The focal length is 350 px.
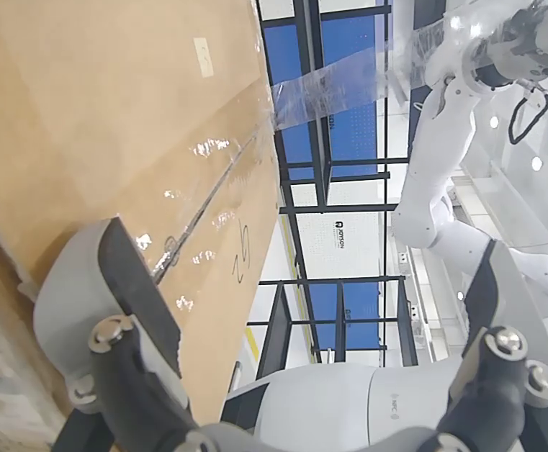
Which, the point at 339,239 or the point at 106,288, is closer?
the point at 106,288

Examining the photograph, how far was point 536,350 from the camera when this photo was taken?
7.3 cm

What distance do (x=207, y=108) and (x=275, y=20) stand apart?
9.642 feet

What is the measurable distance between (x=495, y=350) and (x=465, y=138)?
50.8 centimetres

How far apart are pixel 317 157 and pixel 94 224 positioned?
103.7 cm

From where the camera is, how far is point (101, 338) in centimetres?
7.8

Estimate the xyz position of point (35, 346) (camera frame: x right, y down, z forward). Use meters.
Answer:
(-0.057, 0.029, 0.088)

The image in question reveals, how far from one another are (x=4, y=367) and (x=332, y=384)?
537mm

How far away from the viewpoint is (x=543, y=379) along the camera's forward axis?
0.068 metres

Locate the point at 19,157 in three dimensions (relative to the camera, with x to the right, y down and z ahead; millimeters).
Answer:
(-61, -16, 88)

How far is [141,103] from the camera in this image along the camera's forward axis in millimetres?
139

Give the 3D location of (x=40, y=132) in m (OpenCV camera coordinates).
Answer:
(-0.060, -0.024, 0.094)

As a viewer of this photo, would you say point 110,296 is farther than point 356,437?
No

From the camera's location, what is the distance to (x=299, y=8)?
85.2 centimetres

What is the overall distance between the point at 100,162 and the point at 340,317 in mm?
1743

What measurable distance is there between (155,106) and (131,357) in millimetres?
108

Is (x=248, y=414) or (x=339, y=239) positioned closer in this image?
(x=248, y=414)

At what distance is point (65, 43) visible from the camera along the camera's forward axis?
4.04 inches

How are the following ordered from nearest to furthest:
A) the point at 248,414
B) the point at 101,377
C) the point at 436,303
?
the point at 101,377 → the point at 248,414 → the point at 436,303

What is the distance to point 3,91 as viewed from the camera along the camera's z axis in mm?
84

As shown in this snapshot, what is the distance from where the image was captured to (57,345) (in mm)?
83

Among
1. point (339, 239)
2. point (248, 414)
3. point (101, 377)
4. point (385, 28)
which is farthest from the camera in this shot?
point (339, 239)

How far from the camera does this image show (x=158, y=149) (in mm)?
149
